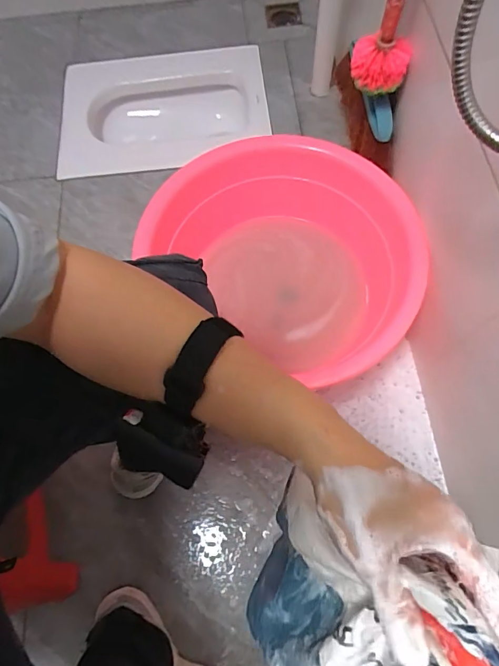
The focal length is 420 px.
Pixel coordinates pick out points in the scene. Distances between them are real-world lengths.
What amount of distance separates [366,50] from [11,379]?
715mm

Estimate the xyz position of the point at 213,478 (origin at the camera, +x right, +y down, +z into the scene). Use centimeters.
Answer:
(-6.4, 26.0, 75.3)

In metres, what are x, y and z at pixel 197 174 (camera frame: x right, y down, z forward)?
(-0.098, -0.296, 0.787)

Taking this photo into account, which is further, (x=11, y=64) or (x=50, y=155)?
(x=11, y=64)

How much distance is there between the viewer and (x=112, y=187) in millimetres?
1023

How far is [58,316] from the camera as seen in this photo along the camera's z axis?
0.291 meters

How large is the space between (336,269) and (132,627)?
0.693 meters

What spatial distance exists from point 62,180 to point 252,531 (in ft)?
2.950

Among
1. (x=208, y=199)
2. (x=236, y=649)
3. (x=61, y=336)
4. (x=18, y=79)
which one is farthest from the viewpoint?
(x=18, y=79)

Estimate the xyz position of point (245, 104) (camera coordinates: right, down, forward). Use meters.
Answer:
(-0.013, -0.650, 1.199)

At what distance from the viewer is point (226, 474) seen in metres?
0.757

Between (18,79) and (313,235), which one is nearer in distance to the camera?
(313,235)

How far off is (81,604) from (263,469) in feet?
1.205

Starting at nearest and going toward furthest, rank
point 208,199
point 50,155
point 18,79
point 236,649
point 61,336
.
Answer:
point 61,336
point 236,649
point 208,199
point 50,155
point 18,79

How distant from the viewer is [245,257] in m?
0.907

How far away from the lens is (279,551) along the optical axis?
39.5 cm

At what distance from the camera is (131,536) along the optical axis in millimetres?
733

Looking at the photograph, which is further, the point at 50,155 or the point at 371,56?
the point at 50,155

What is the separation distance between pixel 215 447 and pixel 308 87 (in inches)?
36.56

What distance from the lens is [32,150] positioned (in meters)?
1.026

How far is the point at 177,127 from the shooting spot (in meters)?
1.190

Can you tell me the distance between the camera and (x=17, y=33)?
118.4 centimetres

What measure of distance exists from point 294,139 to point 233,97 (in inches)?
19.96
